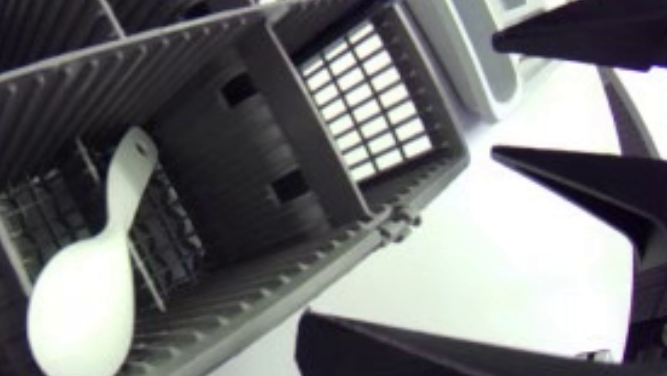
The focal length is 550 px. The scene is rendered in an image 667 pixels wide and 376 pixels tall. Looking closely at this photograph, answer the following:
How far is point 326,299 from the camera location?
11.62 inches

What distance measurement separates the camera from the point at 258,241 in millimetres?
199

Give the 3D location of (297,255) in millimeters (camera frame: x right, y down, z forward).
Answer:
(-10, 20, 162)

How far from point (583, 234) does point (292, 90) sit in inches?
20.23

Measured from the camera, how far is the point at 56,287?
0.101 metres

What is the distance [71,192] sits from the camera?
187 millimetres

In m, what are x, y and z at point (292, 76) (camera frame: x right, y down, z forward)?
(-0.012, -0.034, 0.168)

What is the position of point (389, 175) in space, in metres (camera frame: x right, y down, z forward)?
(0.023, -0.005, 0.223)

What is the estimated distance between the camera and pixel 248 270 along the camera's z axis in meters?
0.180

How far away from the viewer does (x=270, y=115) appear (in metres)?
0.178

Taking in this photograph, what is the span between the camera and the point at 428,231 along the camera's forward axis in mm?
372

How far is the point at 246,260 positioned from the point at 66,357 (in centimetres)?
10.8

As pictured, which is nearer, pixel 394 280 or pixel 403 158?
pixel 403 158

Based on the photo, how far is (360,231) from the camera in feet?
0.521

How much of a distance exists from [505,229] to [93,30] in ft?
1.270

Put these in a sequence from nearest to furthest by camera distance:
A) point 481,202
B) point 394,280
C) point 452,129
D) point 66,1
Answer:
point 66,1 < point 452,129 < point 394,280 < point 481,202

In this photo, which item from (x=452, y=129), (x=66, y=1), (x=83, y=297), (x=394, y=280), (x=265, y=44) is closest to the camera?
(x=83, y=297)

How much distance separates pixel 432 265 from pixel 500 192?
0.429ft

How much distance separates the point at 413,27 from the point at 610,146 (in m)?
0.475

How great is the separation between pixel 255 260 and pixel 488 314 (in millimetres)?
263

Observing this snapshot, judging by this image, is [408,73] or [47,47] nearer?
[47,47]

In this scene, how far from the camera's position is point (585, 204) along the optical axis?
7.22 inches

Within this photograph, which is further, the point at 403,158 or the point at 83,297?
the point at 403,158
